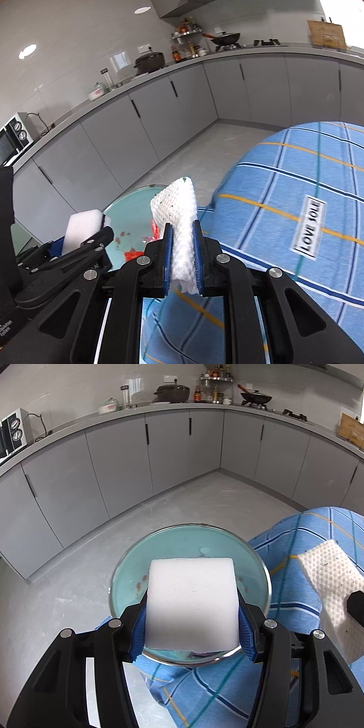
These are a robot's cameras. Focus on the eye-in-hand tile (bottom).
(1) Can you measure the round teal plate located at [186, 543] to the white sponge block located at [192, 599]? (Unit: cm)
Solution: About 23.0 centimeters apart.
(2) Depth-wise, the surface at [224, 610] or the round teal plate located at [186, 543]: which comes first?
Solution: The surface at [224, 610] sits closer.
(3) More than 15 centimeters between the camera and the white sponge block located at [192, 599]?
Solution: no
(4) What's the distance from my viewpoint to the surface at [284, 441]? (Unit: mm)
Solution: Estimated at 1014 millimeters.
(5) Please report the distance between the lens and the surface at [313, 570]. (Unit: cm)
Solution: That's 10.3 centimeters.
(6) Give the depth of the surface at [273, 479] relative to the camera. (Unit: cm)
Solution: About 131.9 centimeters from the camera.
